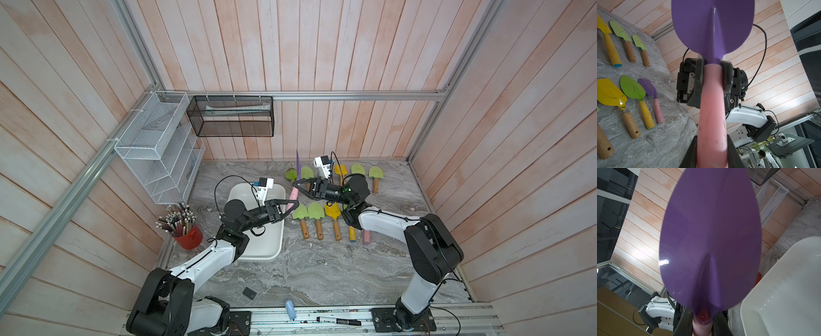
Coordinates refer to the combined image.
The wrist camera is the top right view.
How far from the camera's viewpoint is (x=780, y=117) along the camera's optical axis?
27.71 inches

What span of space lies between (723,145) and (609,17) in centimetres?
62.1

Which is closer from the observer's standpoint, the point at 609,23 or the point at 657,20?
the point at 609,23

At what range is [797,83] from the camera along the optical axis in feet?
2.176

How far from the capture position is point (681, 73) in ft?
0.611

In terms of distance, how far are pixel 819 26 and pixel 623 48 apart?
2.751 m

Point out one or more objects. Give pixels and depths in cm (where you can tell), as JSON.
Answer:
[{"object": "purple blade", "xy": [713, 26], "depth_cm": 9.6}, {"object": "pink handle", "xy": [711, 116]}]

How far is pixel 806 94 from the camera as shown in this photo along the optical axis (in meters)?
0.665

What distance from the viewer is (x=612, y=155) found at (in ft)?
0.730

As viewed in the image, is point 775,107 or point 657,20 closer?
point 657,20

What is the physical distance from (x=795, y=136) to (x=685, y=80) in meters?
0.893

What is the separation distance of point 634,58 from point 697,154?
47.7 centimetres

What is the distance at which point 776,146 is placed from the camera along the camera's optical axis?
2.185ft

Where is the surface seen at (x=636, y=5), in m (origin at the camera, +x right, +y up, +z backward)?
(-0.343, 0.346, -0.468)

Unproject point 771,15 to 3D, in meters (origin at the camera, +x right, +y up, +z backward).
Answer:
(0.430, 0.439, -0.634)

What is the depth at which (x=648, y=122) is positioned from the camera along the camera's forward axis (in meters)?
0.343

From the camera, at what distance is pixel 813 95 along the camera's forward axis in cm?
66.1
